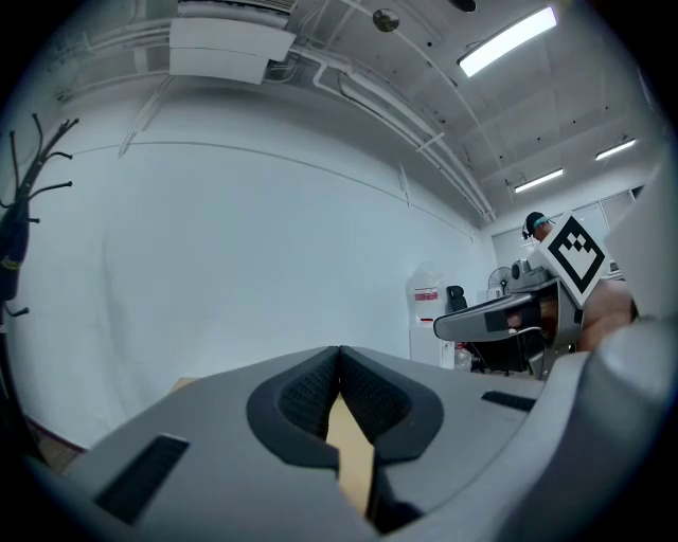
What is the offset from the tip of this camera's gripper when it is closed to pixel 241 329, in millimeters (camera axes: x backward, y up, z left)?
(-670, -292, 568)

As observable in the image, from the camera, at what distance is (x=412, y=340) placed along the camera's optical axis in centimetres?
140.5

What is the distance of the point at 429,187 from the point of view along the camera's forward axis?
247.7cm

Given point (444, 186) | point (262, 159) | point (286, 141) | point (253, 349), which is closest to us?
point (253, 349)

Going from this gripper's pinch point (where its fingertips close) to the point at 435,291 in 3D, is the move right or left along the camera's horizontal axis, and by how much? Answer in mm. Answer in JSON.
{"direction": "right", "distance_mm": 858}

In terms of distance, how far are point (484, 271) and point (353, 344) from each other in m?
4.517

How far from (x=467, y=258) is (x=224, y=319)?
3.880 m

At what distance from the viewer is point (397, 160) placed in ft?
6.929

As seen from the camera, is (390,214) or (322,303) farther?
(390,214)

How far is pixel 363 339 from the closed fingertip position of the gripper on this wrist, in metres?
1.188

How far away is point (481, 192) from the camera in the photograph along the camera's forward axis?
8.237 feet

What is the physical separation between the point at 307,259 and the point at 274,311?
402 millimetres

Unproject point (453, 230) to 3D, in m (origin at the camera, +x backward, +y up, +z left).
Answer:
(-2.651, 0.733, -2.162)

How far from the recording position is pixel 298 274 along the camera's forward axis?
102.1cm

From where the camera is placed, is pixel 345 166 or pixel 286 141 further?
pixel 345 166

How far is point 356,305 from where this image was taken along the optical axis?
1.204 metres

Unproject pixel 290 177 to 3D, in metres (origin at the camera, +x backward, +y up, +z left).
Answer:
(-1.139, 0.725, 0.397)

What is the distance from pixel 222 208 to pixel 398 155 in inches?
102.10

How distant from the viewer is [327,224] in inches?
48.04

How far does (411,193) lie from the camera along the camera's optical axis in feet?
6.734

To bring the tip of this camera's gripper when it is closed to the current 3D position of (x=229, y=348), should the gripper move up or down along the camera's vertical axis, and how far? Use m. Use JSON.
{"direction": "down", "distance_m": 0.392}

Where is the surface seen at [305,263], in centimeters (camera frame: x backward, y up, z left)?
(-106.5, 3.6, 23.9)

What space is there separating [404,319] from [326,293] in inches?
33.61

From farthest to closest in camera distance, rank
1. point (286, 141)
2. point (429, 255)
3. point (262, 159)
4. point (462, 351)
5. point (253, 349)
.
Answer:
point (429, 255) → point (462, 351) → point (286, 141) → point (262, 159) → point (253, 349)

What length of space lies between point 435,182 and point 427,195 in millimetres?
832

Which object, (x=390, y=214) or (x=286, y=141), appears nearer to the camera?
(x=286, y=141)

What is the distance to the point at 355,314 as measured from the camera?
3.872 ft
